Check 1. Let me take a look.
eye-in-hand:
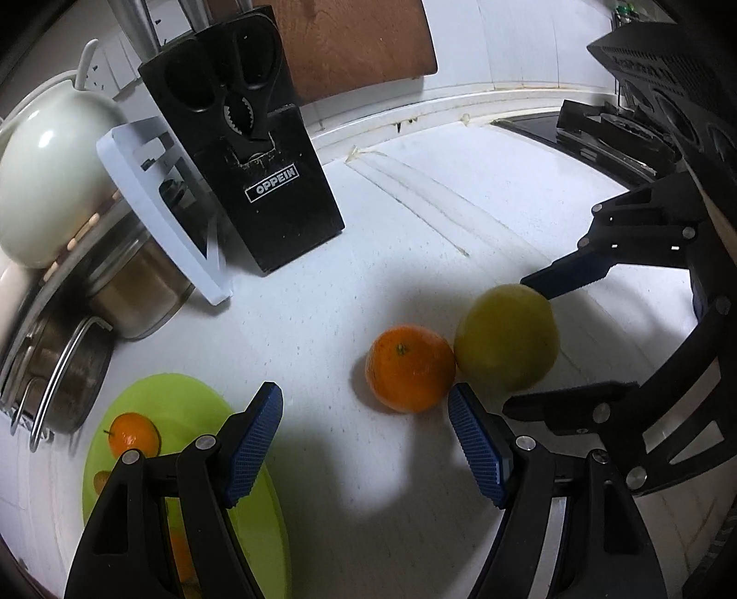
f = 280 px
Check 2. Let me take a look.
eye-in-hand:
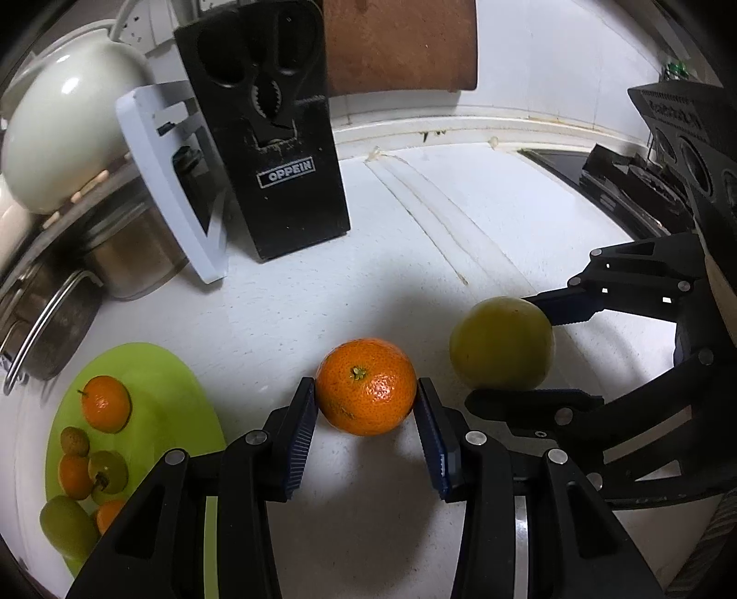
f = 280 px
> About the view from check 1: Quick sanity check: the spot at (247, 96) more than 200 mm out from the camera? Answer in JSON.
{"value": false}
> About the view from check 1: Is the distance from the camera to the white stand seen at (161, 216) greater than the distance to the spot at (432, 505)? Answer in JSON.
{"value": true}
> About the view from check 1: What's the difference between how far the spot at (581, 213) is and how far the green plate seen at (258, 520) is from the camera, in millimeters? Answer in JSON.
{"value_mm": 89}
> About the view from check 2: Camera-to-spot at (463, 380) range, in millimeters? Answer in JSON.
{"value_mm": 120}
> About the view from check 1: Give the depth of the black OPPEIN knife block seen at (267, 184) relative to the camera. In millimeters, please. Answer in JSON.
{"value_mm": 183}
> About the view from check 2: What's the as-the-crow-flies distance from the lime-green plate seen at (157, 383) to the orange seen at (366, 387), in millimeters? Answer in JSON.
{"value_mm": 144}
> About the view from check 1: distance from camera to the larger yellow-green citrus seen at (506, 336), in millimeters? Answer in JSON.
{"value_mm": 102}
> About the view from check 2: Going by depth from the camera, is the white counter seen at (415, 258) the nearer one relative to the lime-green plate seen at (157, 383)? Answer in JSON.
{"value": false}
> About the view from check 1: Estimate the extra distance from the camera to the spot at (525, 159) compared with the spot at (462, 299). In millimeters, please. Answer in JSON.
{"value_mm": 94}
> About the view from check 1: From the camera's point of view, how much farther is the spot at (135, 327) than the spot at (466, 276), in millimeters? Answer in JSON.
{"value_mm": 36}
